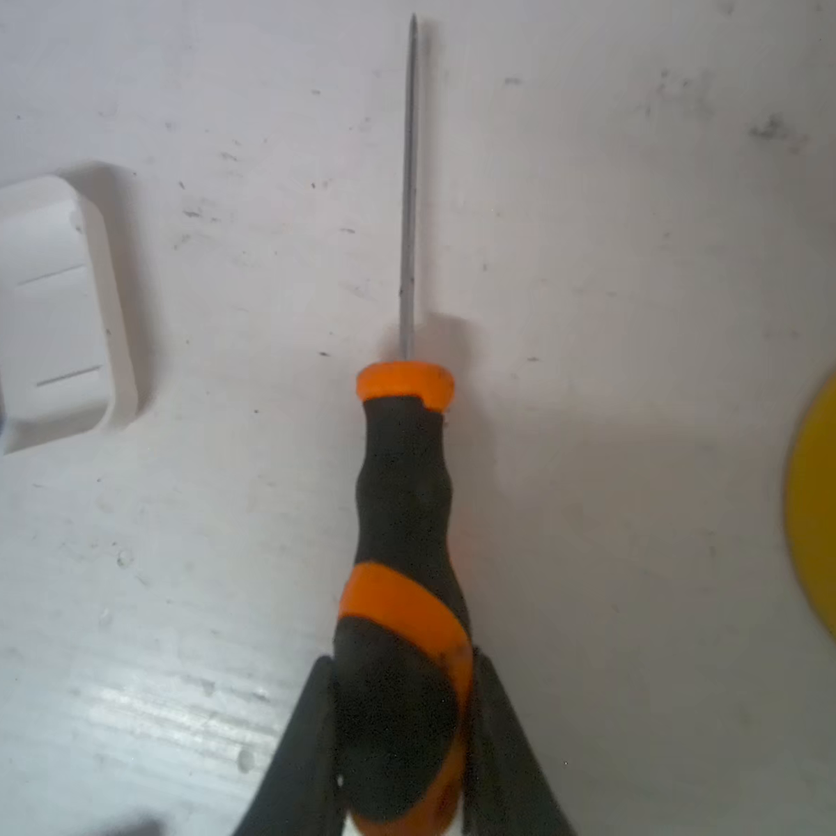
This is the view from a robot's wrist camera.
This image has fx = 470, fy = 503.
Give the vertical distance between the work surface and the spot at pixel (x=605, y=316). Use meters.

It's 0.00 m up.

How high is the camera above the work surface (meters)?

It's 0.10 m up.

